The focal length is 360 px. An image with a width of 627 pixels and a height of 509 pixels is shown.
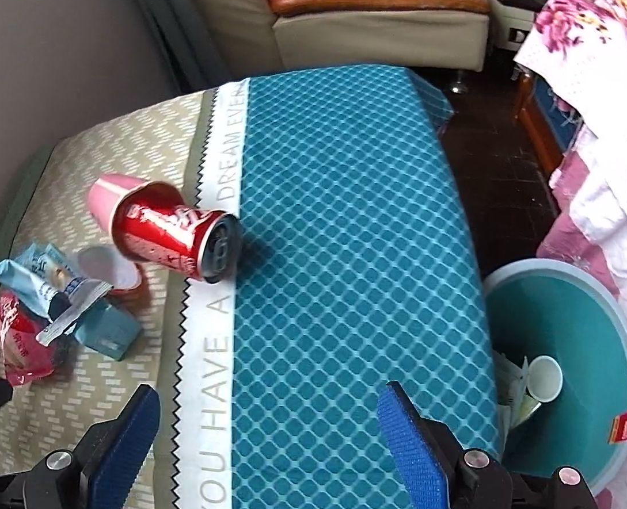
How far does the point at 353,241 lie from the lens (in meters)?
0.270

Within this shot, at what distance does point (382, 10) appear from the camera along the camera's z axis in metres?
0.803

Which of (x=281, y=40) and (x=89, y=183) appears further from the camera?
(x=281, y=40)

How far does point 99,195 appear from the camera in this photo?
0.858 ft

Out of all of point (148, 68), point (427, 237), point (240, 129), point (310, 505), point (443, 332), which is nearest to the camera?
point (310, 505)

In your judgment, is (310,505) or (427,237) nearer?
(310,505)

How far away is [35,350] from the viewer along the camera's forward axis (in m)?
0.222

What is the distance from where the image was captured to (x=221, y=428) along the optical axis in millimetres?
210

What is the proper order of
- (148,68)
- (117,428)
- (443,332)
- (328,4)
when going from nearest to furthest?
1. (117,428)
2. (443,332)
3. (328,4)
4. (148,68)

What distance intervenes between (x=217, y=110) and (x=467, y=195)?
0.742m

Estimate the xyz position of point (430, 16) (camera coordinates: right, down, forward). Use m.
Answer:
(0.349, -0.677, 0.795)

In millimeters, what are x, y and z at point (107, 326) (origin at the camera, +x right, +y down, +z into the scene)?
(-148, 49, 221)

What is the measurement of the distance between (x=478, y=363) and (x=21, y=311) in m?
0.360

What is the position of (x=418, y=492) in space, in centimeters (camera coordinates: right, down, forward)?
(2.9, 6.0, 7.4)

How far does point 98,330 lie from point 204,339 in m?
0.080

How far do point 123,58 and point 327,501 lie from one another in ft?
3.430

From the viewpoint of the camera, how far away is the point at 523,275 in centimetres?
29.5

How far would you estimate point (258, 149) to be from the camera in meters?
0.337

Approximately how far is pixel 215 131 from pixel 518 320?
15.92 inches

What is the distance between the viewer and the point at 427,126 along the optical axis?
322 millimetres

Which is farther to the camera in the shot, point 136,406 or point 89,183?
point 89,183

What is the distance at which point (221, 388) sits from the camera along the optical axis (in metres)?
0.225

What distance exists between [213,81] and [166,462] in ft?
3.504
